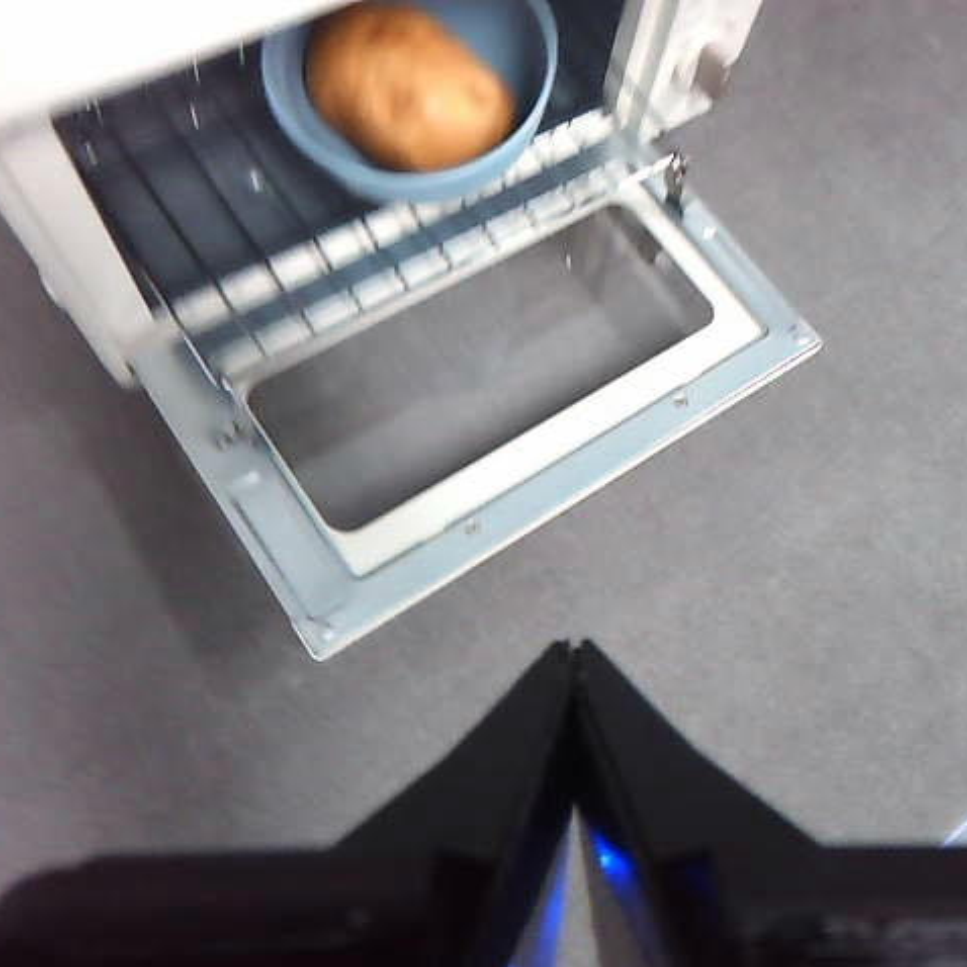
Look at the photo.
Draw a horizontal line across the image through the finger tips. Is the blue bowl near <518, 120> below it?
no

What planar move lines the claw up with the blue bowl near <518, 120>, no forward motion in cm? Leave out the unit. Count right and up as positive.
[-2.4, 8.0]

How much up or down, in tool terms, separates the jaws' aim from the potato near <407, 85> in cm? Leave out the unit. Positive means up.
9.3

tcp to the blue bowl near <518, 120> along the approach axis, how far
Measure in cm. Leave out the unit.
33.2

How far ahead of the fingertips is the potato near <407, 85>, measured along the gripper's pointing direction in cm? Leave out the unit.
30.4

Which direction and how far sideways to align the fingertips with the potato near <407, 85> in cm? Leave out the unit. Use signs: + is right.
-6.8

